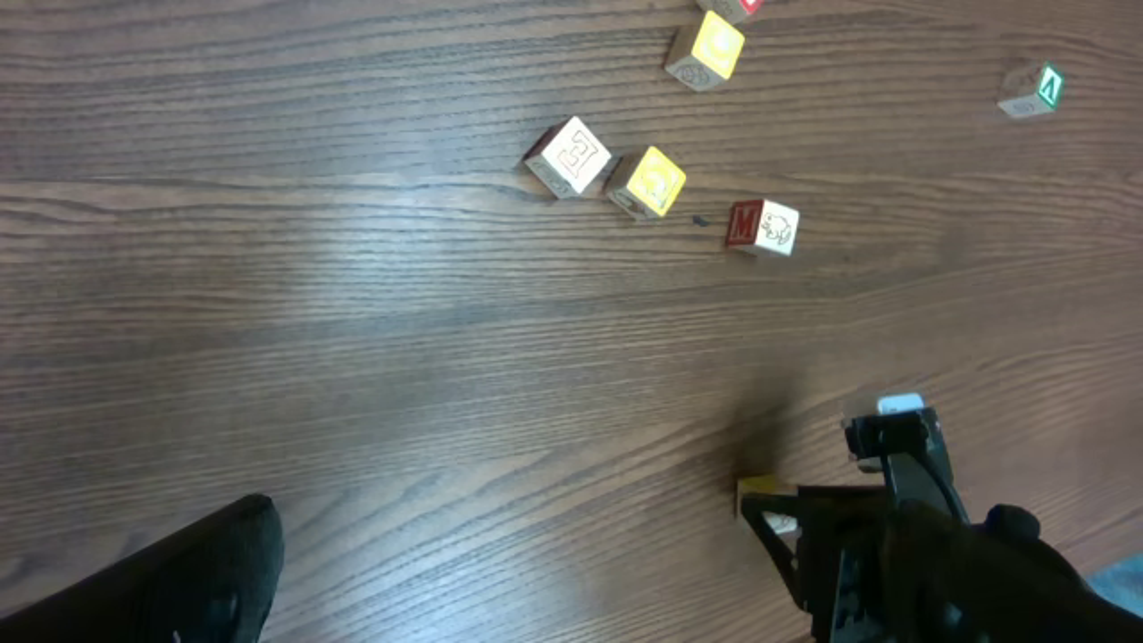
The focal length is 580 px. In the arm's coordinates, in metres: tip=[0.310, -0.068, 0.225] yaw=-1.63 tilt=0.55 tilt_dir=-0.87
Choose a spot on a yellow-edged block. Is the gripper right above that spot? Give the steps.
Yellow-edged block: at (758, 484)
Where the gripper would land: (392, 347)
Error right in the picture: about 0.247 m
Error up in the picture: about -0.108 m
Picture right, in the arm's axes = (cos(yaw), sin(yaw)) = (cos(-1.63), sin(-1.63)) = (-0.059, -0.998)
Picture up, in the arm's axes = (-sin(yaw), cos(yaw)) = (0.998, -0.059)
Move = error right * picture right + error up * picture up = 0.247 * (-0.059, -0.998) + (-0.108) * (0.998, -0.059) = (-0.122, -0.240) m
New position = tip + move = (0.310, -0.068) + (-0.122, -0.240) = (0.188, -0.308) m
Length of the move = sqrt((-0.122)^2 + (-0.240)^2) = 0.269 m
Lined up (within 0.02 m)? 0.269 >= 0.02, so no
